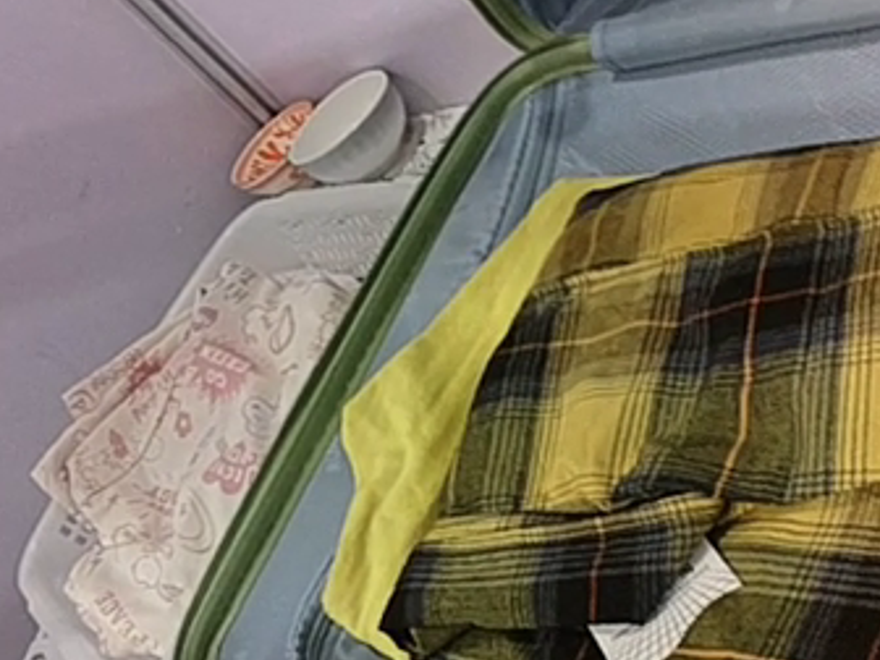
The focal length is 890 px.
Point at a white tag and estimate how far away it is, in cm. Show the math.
Pixel: (632, 650)
Endpoints: (606, 659), (729, 569)
Apparent size = √((729 - 606)² + (659 - 569)²) = 152 px
Actual size ≈ 4.7 cm
Distance = focal length × actual size / apparent size = 890 × 4.7 / 152 = 27.5 cm
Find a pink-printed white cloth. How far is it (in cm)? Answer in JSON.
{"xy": [171, 430], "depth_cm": 58.8}
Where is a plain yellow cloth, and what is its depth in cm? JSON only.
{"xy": [404, 422], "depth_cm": 40.6}
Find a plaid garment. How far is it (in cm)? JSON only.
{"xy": [800, 362], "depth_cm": 27.5}
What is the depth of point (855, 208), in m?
0.299
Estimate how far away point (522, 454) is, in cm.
34.2
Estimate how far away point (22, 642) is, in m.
0.802
